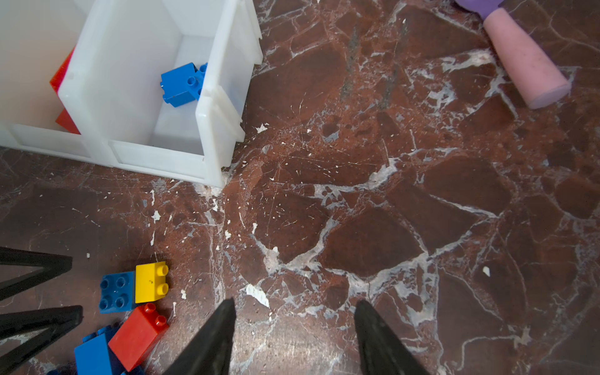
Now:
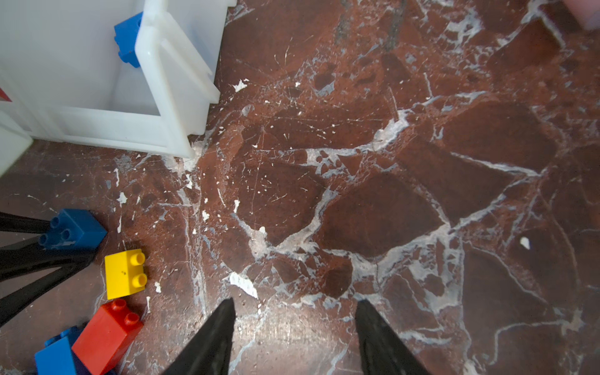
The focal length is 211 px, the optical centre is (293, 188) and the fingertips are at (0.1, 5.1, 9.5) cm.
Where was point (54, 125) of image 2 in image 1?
[112, 155]
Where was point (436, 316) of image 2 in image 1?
[415, 328]
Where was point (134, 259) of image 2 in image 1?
[160, 270]
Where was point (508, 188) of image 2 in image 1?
[474, 226]
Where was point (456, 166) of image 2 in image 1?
[433, 205]
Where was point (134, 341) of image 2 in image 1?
[160, 341]
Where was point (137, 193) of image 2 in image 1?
[170, 212]
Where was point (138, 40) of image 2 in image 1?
[198, 105]
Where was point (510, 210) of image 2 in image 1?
[475, 244]
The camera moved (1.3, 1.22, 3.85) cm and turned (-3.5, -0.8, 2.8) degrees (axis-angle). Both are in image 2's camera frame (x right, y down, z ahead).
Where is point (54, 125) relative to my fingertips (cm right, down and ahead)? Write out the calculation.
Same point in image 1: (112, 155)
Lens distortion: small
Without the rotation = (112, 155) rotated by (3.5, 0.8, -2.8) degrees = (114, 151)
Disparity in x = 114 - 54 = 60 px
Pixels from centre = 114 - 293 = -179 px
Depth = (focal length · move right - pixels from centre · move ahead) / disparity = (211 · 1.3 - (-179) · 3.85) / 60 = (274.3 - (-689.15)) / 60 = 963.45 / 60 = 16.1 cm
Right of the camera ≈ -18.3 cm
Down from the camera ≈ -4.5 cm
Offset = (right, down, depth) - fingertips = (-18.3, -4.5, 16.1) - (0.1, 5.1, 9.5) = (-18.4, -9.6, 6.6) cm
If I closed now, would that point be between the fingertips? no
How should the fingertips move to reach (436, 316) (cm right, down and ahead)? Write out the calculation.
Same point in image 1: (415, 328)
Lens distortion: small
Without the rotation = (415, 328) rotated by (3.5, 0.8, -2.8) degrees = (421, 305)
Disparity in x = 421 - 436 = -15 px
Pixels from centre = 421 - 293 = 128 px
Depth = (focal length · move right - pixels from centre · move ahead) / disparity = (211 · 1.3 - 128 · 3.85) / (-15) = (274.3 - 492.8) / (-15) = -218.5 / (-15) = 14.6 cm
Right of the camera ≈ 9.9 cm
Down from the camera ≈ 8.3 cm
Offset = (right, down, depth) - fingertips = (9.9, 8.3, 14.6) - (0.1, 5.1, 9.5) = (9.8, 3.2, 5.1) cm
If I closed now, would that point be between the fingertips? no
